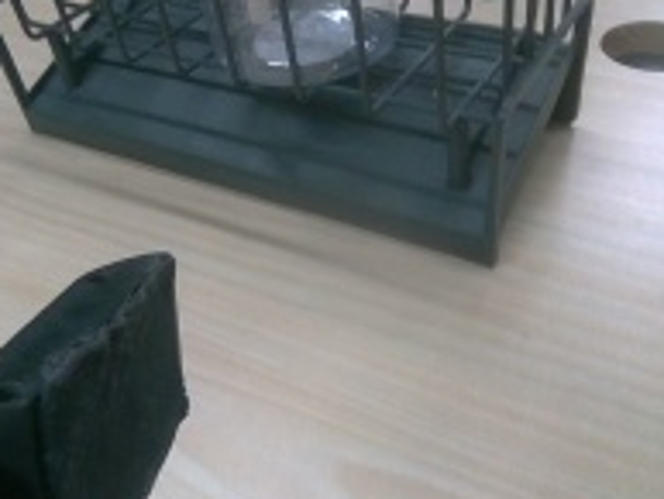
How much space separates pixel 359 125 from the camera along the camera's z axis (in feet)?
0.936

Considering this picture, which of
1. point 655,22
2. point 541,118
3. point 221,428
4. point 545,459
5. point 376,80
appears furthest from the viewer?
point 655,22

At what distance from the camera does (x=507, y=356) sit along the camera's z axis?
226 millimetres

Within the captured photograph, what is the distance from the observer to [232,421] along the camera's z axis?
22.3cm

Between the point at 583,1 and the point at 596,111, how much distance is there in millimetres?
63

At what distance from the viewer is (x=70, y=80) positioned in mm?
342

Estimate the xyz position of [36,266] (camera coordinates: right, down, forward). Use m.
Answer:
(-0.109, 0.006, 0.285)

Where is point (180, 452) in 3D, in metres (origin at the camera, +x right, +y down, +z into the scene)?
(-0.043, 0.058, 0.217)

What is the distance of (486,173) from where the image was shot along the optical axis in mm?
257

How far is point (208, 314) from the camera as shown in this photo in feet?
0.837

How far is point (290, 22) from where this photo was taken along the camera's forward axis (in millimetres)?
246

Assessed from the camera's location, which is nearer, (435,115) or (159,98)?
(435,115)

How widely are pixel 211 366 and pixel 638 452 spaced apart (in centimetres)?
12.9

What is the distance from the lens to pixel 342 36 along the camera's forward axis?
0.840ft

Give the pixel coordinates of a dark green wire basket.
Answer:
(290, 53)

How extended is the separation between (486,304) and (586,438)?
56 millimetres

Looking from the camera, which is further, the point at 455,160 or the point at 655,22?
the point at 655,22

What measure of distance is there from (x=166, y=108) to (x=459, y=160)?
0.134 meters
